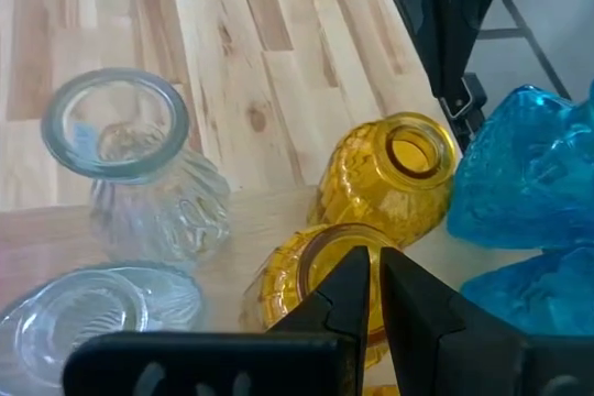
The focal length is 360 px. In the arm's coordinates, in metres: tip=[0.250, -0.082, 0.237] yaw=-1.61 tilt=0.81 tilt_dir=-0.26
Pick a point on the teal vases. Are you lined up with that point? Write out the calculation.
Teal vases: pixel (552, 165)
Going straight down, the gripper lands at: (296, 332)
Error right in the image ≈ 0.091 m
Error up in the image ≈ 0.056 m
Image right, in the arm's axes = (cos(yaw), sin(yaw)) = (cos(-1.61), sin(-1.61)) = (-0.039, -0.999)
Image up, in the arm's axes = (-sin(yaw), cos(yaw)) = (0.999, -0.039)
Move = error right · image right + error up · image up = 0.091 · (-0.039, -0.999) + 0.056 · (0.999, -0.039) = (0.052, -0.093) m
Goal = tip + move = (0.250, -0.082) + (0.052, -0.093) = (0.302, -0.175) m
Distance to move = √(0.052² + (-0.093)²) = 0.107 m
Lined up (within 0.02 m)? 0.107 ≥ 0.02, so no
